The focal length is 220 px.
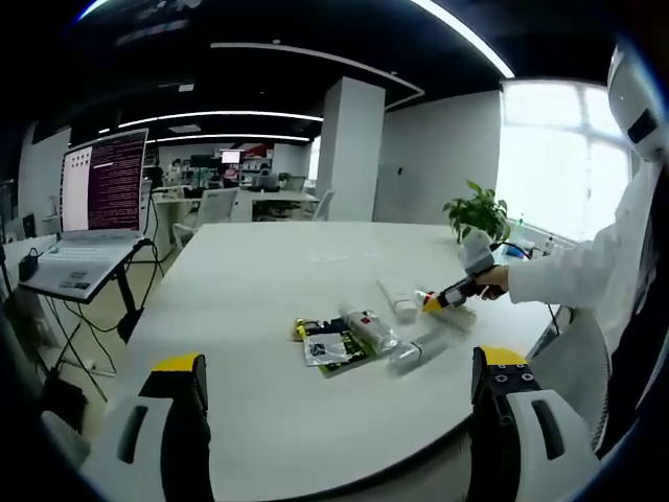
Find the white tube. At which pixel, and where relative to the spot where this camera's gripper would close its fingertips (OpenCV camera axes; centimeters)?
[397, 301], offset (12.7, 5.9, 32.8)

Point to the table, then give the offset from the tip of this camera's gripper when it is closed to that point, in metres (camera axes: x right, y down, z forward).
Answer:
[261, 303], offset (-0.161, 0.062, 0.314)

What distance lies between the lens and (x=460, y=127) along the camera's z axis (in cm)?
244.1

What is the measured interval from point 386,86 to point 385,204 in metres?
2.266

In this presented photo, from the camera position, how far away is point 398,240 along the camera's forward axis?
1.062m

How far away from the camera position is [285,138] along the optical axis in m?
5.664

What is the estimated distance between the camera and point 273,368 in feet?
0.921

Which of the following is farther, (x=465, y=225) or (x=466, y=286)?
(x=465, y=225)

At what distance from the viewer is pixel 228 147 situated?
5.152 meters

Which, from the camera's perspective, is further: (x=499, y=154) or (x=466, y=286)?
(x=499, y=154)

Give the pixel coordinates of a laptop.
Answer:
[89,225]

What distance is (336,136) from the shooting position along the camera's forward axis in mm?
2892

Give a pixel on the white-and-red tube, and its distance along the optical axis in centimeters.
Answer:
(368, 327), 34.6 centimeters

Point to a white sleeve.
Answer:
[559,282]

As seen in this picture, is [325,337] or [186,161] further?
[186,161]

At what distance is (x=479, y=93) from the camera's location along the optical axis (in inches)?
78.94

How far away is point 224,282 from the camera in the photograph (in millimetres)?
495

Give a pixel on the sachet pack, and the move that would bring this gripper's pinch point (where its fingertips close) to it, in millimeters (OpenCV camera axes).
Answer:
(329,347), offset (-13, 105, 206)

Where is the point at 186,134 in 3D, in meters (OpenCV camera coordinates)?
(-4.270, -3.235, 4.452)

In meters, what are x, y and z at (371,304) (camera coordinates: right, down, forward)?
(0.072, 0.122, 0.480)

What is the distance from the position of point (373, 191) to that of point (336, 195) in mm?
640

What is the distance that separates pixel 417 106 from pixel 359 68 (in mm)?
1296

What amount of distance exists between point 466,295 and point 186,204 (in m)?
2.830
